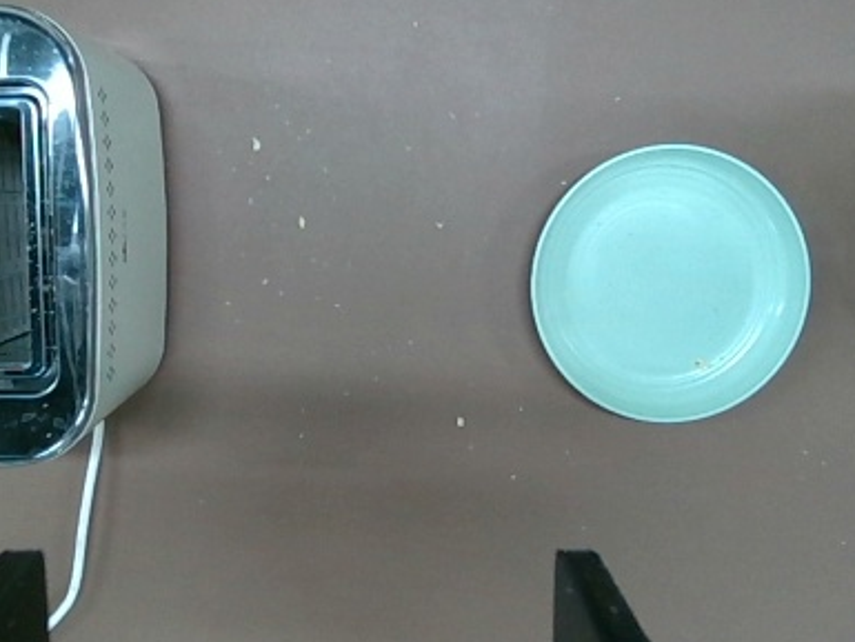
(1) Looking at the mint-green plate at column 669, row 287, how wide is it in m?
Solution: 0.199
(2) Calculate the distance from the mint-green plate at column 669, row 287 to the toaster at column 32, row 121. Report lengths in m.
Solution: 0.445
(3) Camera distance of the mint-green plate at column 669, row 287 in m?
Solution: 0.625
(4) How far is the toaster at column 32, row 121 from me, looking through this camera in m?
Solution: 0.448
